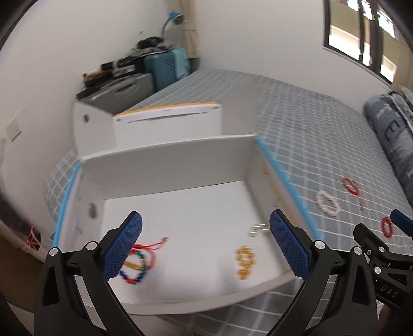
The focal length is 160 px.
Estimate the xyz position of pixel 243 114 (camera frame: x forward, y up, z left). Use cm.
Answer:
(32.5, 12.1, -8.4)

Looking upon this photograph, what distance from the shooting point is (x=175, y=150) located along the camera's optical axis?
26.3 cm

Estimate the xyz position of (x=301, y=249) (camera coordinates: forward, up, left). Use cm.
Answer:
(6.3, -4.1, -4.9)

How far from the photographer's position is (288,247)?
0.252ft

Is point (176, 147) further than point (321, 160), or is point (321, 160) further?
point (321, 160)

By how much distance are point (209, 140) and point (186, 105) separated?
25.8 centimetres

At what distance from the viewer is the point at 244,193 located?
0.331 m

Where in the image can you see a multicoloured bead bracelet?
[137,266]

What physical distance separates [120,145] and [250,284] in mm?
488

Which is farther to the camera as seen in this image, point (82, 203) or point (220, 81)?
point (220, 81)

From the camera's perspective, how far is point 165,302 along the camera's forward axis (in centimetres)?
17.8

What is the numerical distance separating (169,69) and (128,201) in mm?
969

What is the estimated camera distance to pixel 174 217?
0.289 meters

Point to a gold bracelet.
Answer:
[245, 261]

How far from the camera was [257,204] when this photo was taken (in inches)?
12.18

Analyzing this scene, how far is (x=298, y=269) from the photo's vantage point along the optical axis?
0.061 meters

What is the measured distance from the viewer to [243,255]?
9.36 inches

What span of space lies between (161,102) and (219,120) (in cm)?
40.4

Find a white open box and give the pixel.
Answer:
(165, 160)

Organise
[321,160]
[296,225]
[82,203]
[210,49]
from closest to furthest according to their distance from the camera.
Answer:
[296,225] < [82,203] < [321,160] < [210,49]
